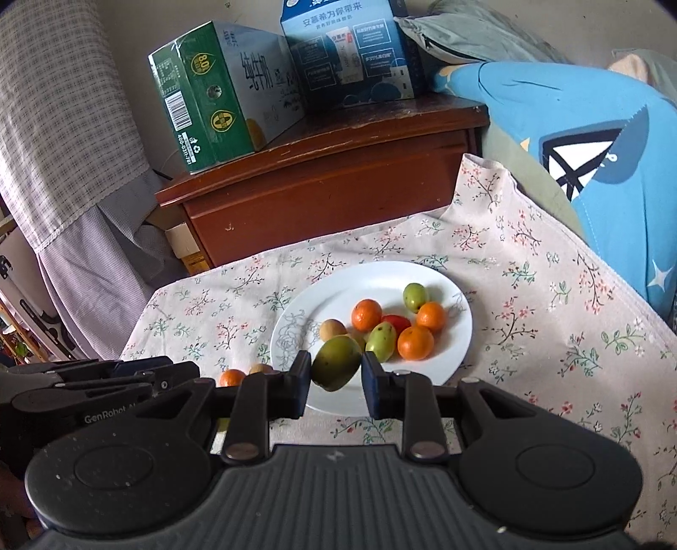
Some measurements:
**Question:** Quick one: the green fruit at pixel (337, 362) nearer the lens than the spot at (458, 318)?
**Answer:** yes

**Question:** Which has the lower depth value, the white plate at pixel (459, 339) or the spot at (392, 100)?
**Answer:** the white plate at pixel (459, 339)

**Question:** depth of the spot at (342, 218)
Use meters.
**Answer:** approximately 0.464 m

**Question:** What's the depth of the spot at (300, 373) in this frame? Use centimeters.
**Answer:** approximately 11.3 cm

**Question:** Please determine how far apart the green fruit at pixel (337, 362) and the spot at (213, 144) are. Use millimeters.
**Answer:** approximately 369 mm

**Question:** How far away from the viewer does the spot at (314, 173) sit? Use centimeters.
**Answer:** approximately 41.6 cm

